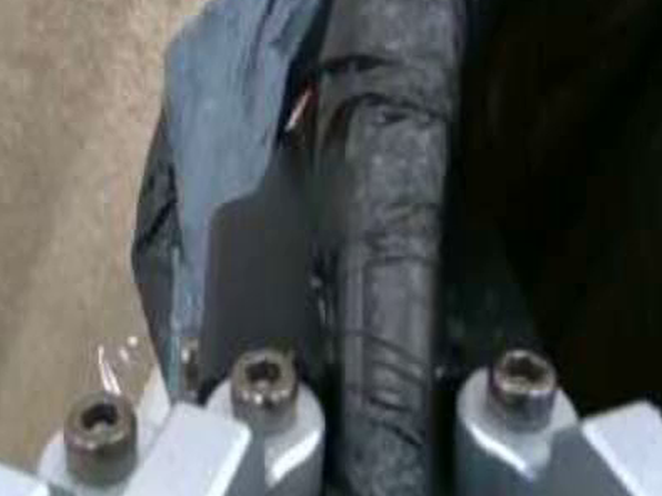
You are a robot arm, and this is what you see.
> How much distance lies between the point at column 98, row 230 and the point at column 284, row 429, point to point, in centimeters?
I get 36.4 cm.
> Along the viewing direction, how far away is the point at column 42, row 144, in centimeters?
Roughly 44.6 cm.
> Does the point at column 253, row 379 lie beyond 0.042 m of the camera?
Yep.
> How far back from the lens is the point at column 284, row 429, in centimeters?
It's about 9.8 cm away.
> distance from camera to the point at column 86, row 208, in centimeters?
44.2 cm, roughly.
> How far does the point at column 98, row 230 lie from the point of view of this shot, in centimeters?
Estimated at 44.0 cm.
